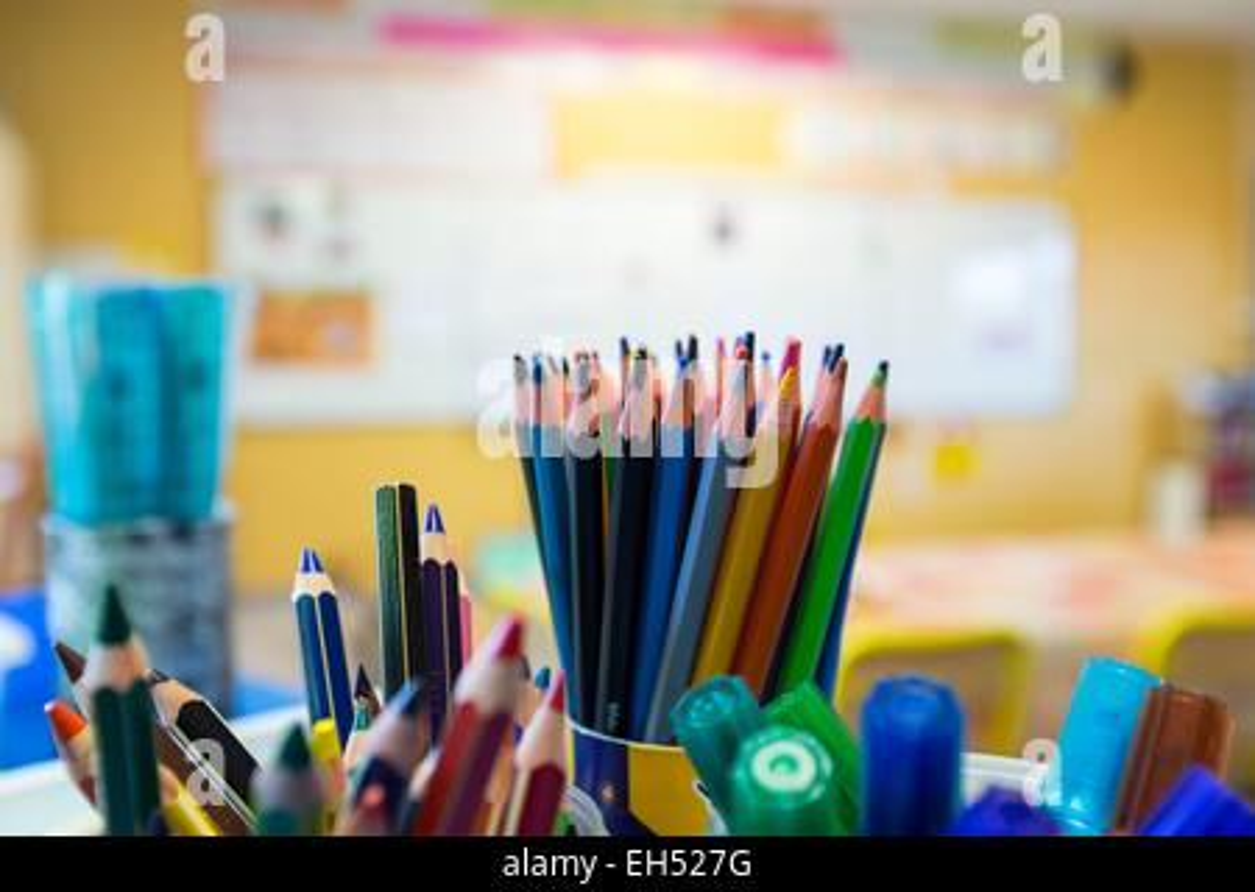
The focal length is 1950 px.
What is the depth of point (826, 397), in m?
0.42
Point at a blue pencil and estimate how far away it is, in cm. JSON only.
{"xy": [698, 561], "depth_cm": 41.8}
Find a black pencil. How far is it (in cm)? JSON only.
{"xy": [626, 550], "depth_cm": 42.6}
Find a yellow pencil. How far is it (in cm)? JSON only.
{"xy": [748, 536], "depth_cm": 41.8}
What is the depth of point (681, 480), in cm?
42.0
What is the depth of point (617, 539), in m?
0.43
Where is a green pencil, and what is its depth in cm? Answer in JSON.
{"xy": [835, 539], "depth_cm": 42.7}
